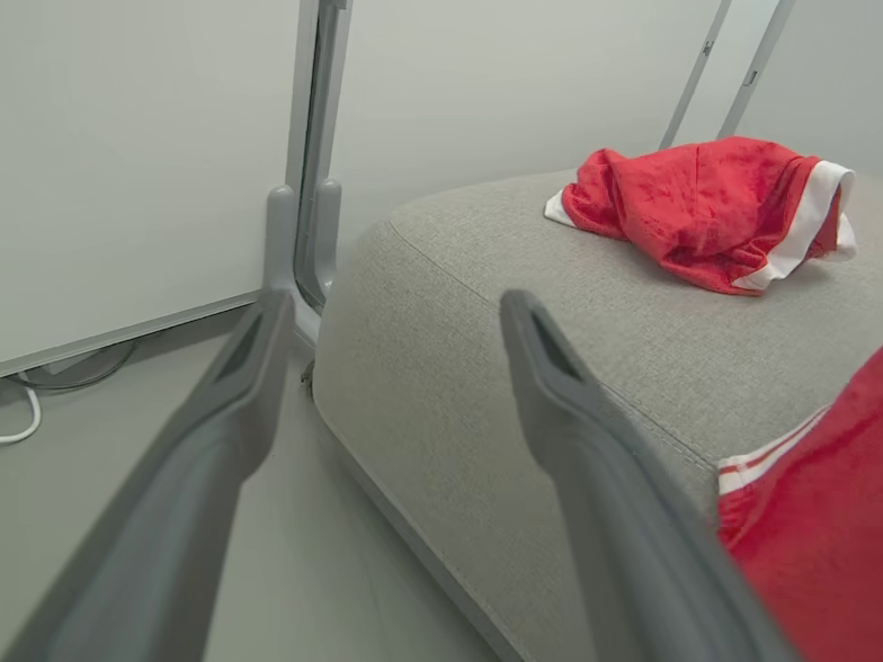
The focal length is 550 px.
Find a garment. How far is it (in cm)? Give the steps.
Location: (729, 203)
Edge pixels: (700, 143), (700, 285)
Size in pixels = 285 − 143 = 142 px
Actual size ≈ 11.0 cm
Depth = focal length × actual size / size in pixels = 550 × 11.0 / 142 = 42.6 cm
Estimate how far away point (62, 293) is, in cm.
60.0
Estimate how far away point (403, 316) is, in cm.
44.0
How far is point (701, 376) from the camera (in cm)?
33.2
